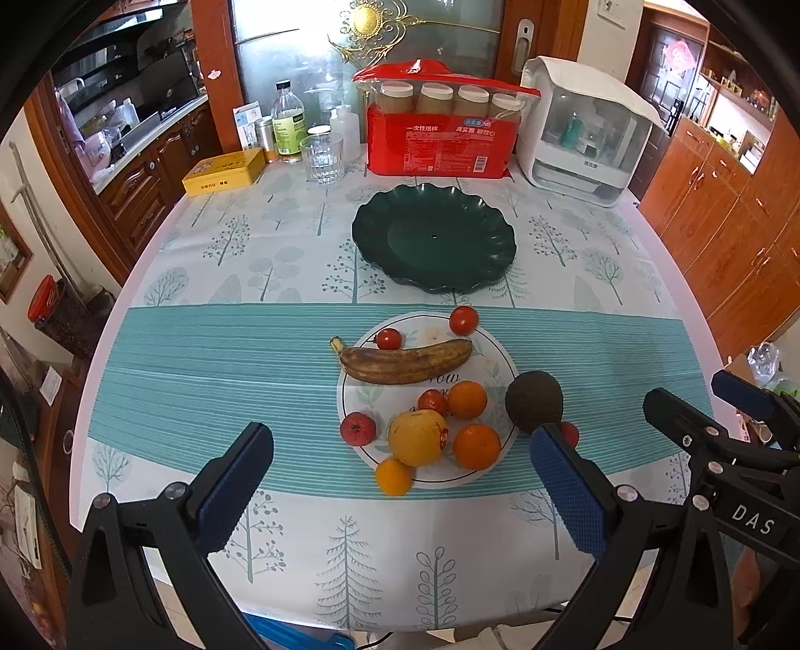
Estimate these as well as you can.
> If I'm looking into the lens and want the orange at pixel (476,445) moved next to the bottle at pixel (287,109), do I move it to my right or left?
right
> When the wrist drifts left in the image from above the orange at pixel (476,445), is it going toward or away from the bottle at pixel (287,109)?
toward
